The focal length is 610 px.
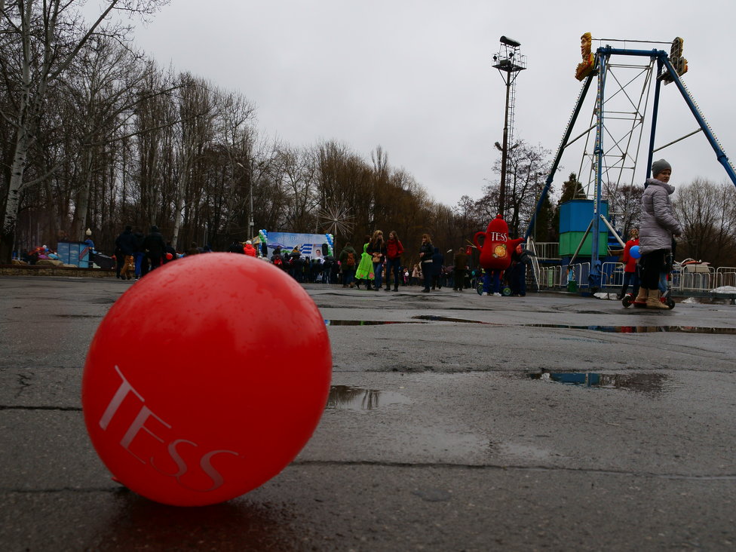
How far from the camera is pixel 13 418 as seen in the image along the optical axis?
7.84ft

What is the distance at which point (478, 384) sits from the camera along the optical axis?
129 inches

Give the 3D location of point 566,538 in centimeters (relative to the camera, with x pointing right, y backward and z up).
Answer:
(47, -143, -63)

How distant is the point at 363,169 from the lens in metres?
53.3

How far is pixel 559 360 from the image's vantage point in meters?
4.20

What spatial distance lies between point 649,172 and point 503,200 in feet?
32.5

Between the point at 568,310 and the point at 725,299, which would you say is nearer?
the point at 568,310

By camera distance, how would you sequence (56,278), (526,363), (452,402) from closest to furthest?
(452,402) → (526,363) → (56,278)

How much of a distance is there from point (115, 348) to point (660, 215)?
9.07 meters

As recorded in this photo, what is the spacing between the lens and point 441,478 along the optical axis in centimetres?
181

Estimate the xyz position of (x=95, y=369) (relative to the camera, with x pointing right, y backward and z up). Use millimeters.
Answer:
(-653, -1484, -225)

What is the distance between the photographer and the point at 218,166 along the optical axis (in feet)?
155

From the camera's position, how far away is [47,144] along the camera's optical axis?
26.0 m

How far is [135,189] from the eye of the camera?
146 feet

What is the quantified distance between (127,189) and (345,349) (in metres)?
45.0

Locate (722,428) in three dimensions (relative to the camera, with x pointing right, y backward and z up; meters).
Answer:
(1.47, -2.46, -0.63)

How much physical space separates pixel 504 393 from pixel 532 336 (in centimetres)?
275

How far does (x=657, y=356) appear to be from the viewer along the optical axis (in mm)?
4521

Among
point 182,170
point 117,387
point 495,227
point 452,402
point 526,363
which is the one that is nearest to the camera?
point 117,387

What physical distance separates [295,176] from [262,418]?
52043 millimetres

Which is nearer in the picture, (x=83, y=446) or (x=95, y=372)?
(x=95, y=372)

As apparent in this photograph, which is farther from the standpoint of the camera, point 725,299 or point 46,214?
point 46,214

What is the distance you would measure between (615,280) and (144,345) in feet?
73.2
